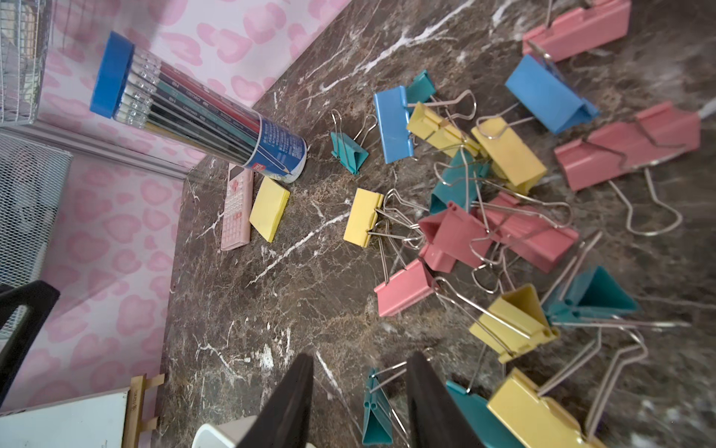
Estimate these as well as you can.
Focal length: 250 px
In the left-right direction, the teal clip at pixel (376,414) is displaced from the claw by 0.5 inches right.
To be level with the pink binder clip at pixel (583,28), the gripper must still advance 5.0 inches.
Measured from the fingertips, the yellow clip at pixel (366,201) is 6.5 inches away.
To grasp the pink binder clip at pixel (583,28), the jaws have to slide right.
Only counting the approach direction, the blue binder clip at pixel (535,83) is forward of the fingertip plane by 4.7 inches.
